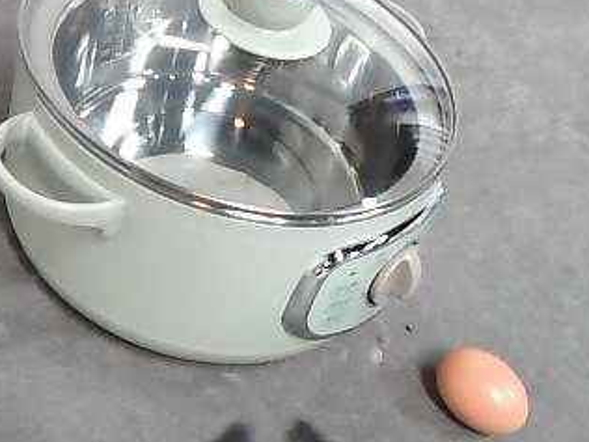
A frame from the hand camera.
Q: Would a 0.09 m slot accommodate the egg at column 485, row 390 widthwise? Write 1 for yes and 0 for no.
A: 1
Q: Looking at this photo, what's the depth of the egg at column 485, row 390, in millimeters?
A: 483 mm
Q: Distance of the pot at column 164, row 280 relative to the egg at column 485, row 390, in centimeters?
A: 19.9 cm
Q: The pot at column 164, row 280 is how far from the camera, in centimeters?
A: 40.8 cm
